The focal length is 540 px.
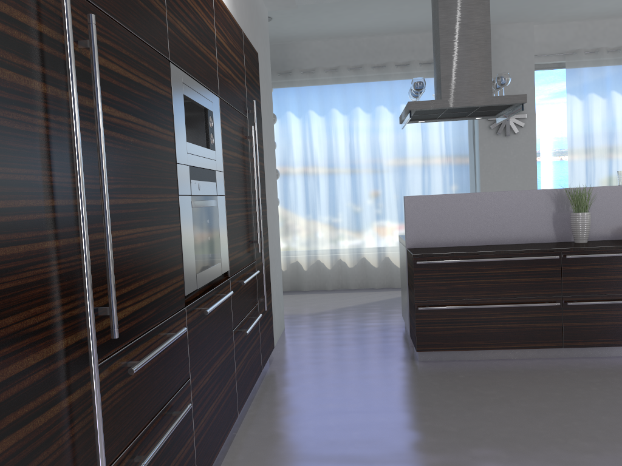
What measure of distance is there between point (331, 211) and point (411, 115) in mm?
3061

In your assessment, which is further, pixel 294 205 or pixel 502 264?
pixel 294 205

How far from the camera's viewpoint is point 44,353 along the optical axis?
122 cm

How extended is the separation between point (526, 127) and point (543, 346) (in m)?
4.02

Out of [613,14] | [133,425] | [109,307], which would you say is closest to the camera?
[109,307]

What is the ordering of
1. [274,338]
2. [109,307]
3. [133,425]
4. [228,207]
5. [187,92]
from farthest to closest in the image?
[274,338], [228,207], [187,92], [133,425], [109,307]

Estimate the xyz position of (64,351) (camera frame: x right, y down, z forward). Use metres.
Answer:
(-0.59, 0.29, 1.30)

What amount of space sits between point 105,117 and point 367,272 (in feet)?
20.5

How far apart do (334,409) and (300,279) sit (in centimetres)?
435

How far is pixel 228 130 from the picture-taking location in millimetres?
3147

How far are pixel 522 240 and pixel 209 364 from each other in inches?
120

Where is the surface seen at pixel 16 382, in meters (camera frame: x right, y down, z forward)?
(-0.61, 0.31, 1.11)

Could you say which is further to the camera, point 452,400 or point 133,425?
point 452,400

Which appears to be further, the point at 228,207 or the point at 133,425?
the point at 228,207

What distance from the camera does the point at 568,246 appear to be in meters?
4.16

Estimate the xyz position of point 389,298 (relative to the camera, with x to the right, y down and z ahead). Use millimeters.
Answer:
(1004, 834, 6877)

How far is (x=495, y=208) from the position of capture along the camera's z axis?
14.8ft

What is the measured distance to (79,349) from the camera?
1.37m

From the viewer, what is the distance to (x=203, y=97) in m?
2.63

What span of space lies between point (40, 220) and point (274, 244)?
3927 mm

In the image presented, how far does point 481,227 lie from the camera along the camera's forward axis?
179 inches

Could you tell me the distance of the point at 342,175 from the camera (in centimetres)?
754

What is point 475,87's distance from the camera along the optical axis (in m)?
4.52
